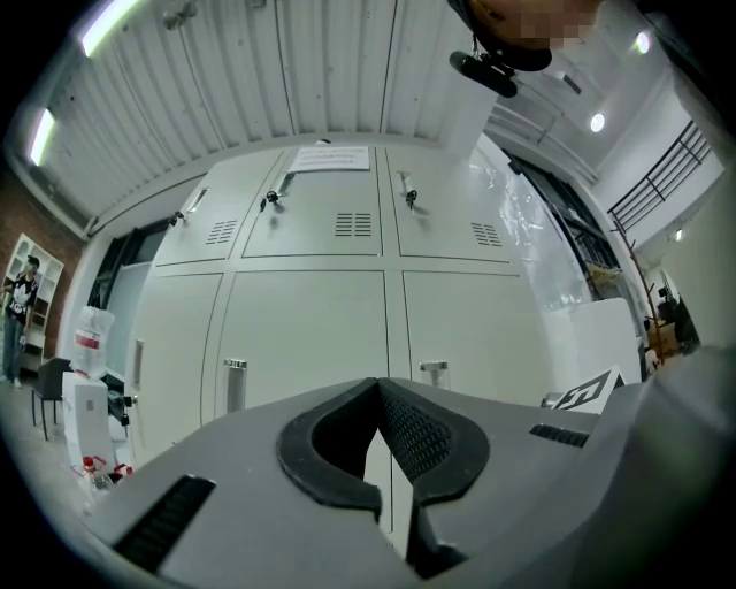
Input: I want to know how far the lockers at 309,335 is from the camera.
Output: 0.235 m
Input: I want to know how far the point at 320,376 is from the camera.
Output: 0.215 m
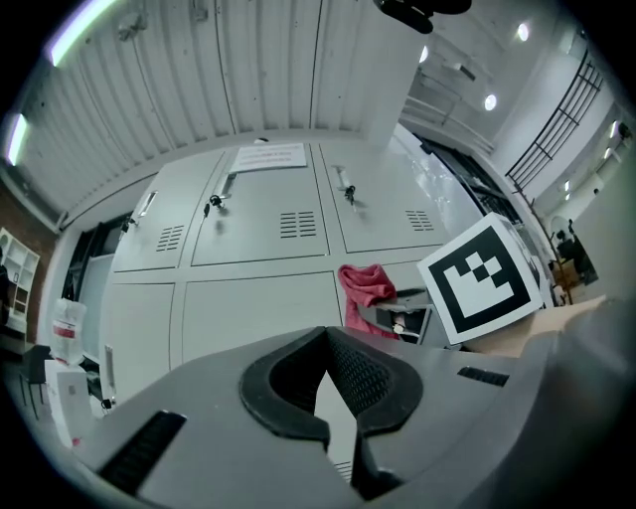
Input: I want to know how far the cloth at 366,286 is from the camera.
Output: 0.169 m
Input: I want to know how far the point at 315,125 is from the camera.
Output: 1.205 m
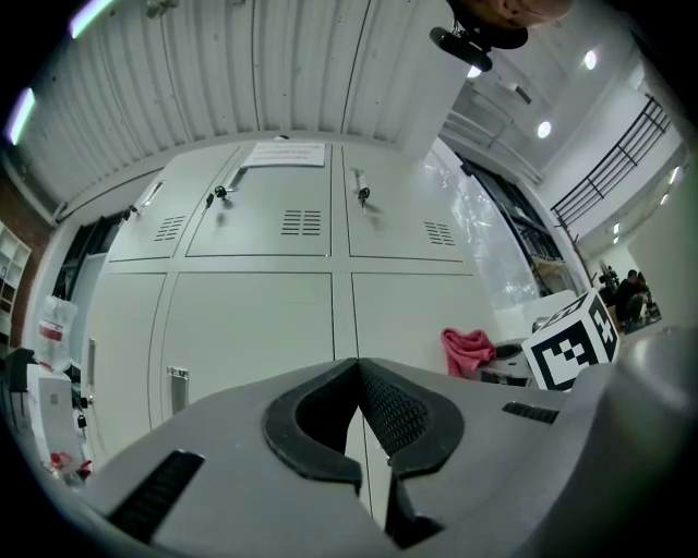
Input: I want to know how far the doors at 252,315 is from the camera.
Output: 0.202 m
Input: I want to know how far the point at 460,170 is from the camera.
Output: 1.622 m
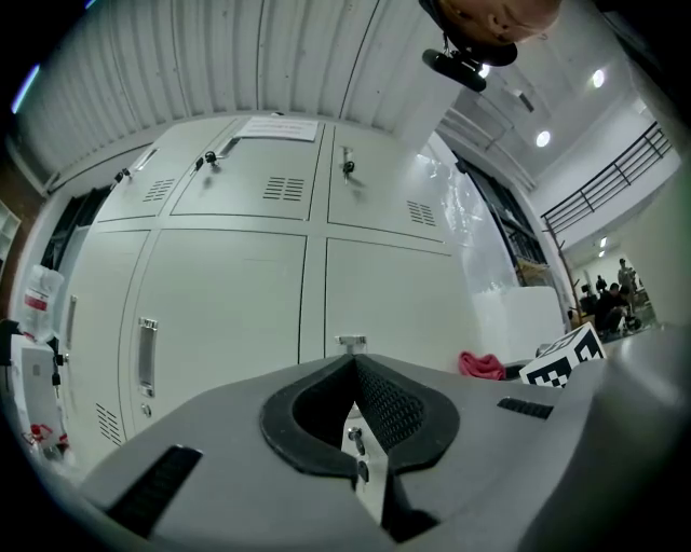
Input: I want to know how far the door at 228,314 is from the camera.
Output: 0.175 m
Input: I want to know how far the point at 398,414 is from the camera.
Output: 0.062 m
